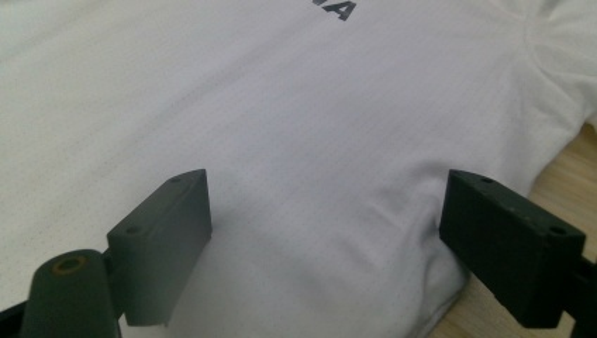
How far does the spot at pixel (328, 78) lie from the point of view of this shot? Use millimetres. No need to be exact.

145 mm.

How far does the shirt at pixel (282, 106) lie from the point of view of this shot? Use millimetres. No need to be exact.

137 mm.

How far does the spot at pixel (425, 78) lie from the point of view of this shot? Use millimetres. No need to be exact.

144 mm.

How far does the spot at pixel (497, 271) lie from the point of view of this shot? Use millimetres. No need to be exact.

69 mm.

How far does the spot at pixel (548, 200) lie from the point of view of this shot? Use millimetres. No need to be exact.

111 mm.

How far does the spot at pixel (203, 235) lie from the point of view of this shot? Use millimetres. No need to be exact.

90 mm.

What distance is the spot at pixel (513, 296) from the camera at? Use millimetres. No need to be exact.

64 mm.

